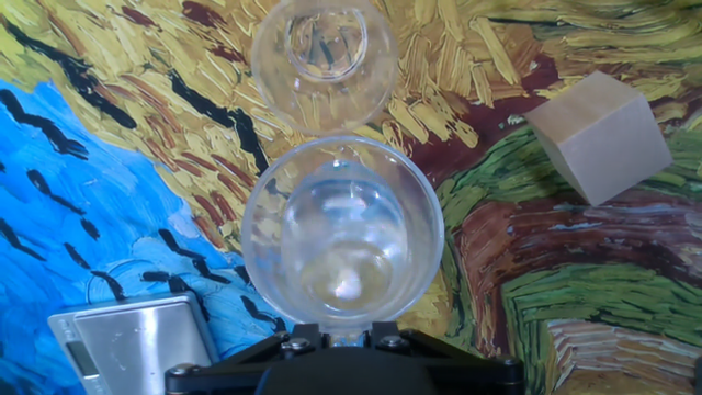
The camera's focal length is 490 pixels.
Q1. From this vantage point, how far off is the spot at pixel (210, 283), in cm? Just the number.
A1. 42.5

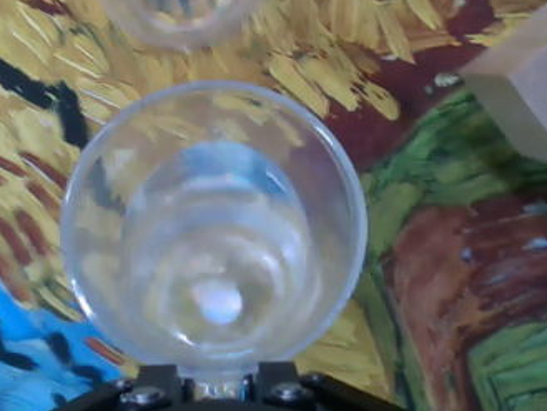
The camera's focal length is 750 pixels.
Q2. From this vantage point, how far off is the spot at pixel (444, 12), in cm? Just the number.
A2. 39.8

